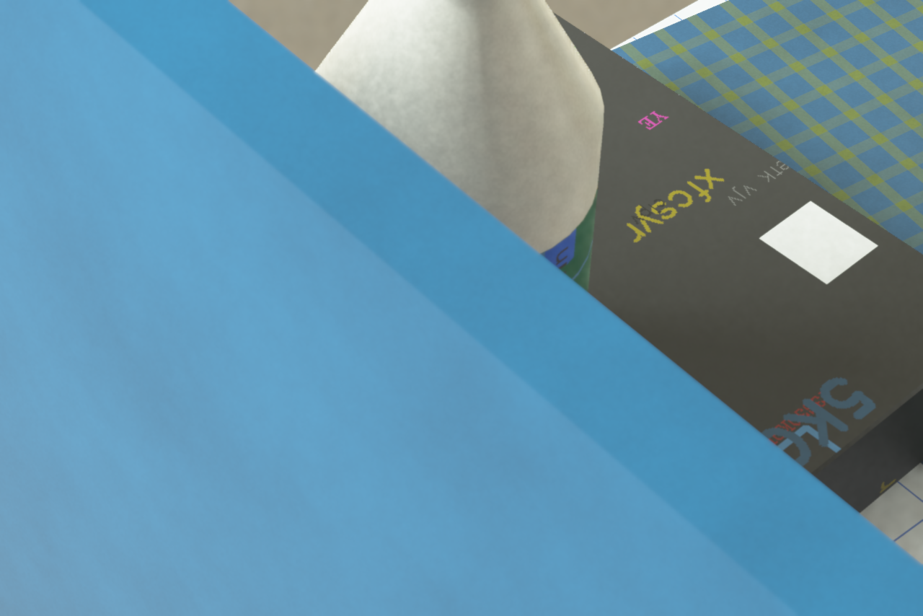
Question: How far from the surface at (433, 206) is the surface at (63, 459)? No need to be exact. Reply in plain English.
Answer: Around 174 mm, point to point.

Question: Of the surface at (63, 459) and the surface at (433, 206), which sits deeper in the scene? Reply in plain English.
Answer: It would be the surface at (63, 459).

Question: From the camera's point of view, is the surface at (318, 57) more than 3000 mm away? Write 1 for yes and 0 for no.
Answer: 0

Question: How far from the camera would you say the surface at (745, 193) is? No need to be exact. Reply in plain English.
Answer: Roughly 718 mm.

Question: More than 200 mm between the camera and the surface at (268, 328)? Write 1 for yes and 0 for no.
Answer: 1

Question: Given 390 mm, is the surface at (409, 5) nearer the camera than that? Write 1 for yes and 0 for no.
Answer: 0

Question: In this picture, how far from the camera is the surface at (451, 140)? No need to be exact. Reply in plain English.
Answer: Close to 563 mm.

